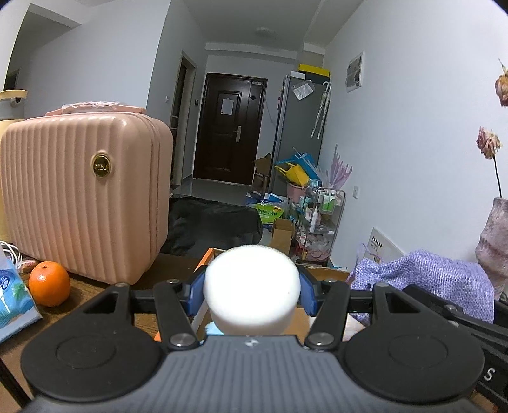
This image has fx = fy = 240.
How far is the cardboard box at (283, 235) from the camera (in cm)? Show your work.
Real size ≈ 17.3 cm
Edge pixels: (272, 233), (292, 238)
Size in pixels = sqrt((292 - 272)^2 + (238 - 233)^2) = 21 px
Distance = focal length * real size / size in pixels = 240 * 17.3 / 21 = 197.7 cm
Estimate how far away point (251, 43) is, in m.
3.47
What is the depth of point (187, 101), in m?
3.46
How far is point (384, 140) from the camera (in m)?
1.26
